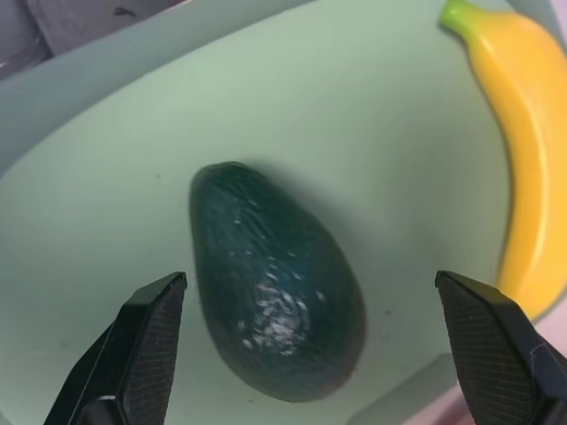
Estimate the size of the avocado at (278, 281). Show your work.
True size ≈ 8.7 cm
Endpoints: (258, 171), (300, 402)
Size in the image = √((300 - 258)² + (402 - 171)²) = 235 px
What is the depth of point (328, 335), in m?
0.146
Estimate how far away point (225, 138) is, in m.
0.174
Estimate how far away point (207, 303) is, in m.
0.156
